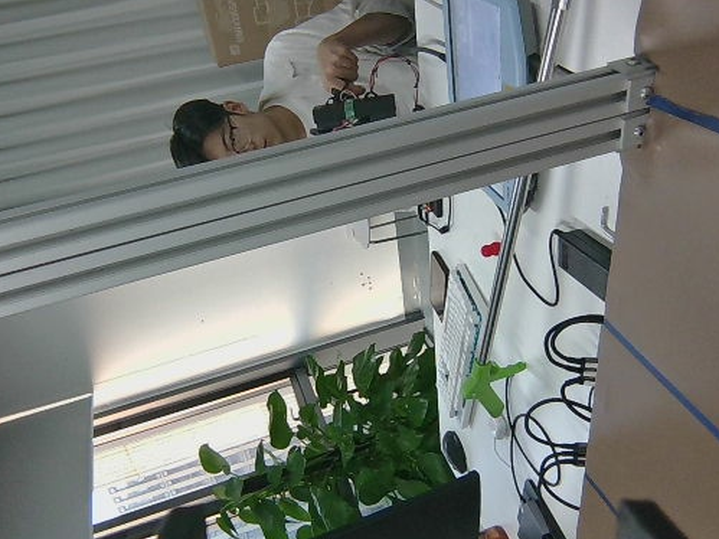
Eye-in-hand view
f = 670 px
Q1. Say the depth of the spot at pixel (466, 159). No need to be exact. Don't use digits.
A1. forty-eight centimetres

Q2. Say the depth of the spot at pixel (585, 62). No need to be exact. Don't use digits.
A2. seventy-two centimetres

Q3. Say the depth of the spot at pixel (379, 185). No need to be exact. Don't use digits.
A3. forty-seven centimetres

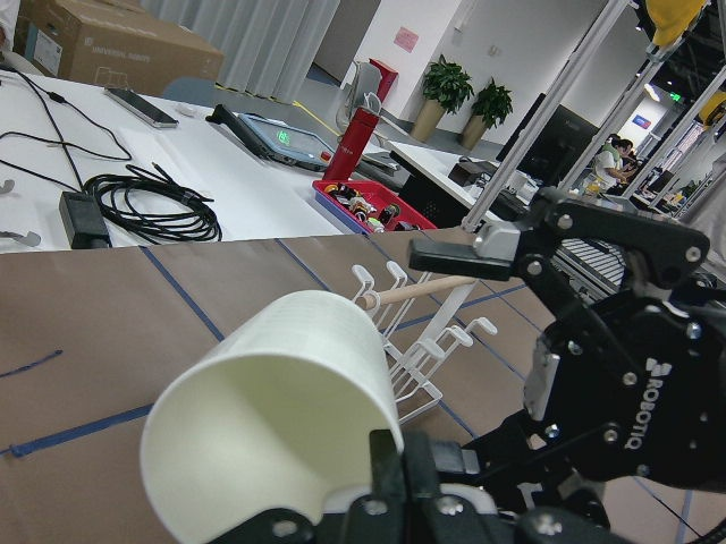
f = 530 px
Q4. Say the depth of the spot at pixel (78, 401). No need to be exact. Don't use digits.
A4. forty-six centimetres

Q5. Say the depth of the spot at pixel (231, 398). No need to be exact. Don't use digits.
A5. twenty centimetres

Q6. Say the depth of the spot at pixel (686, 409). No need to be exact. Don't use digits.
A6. twenty centimetres

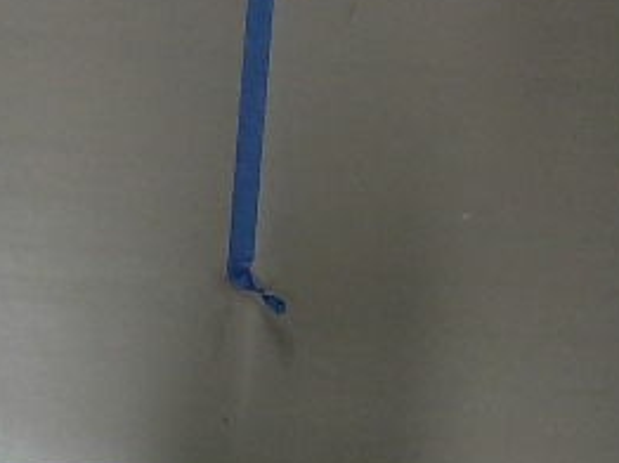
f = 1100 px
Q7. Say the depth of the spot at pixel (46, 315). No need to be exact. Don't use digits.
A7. forty-two centimetres

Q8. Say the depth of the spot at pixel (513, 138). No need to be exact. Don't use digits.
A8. forty-four centimetres

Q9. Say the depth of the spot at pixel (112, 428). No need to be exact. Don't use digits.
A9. forty-two centimetres

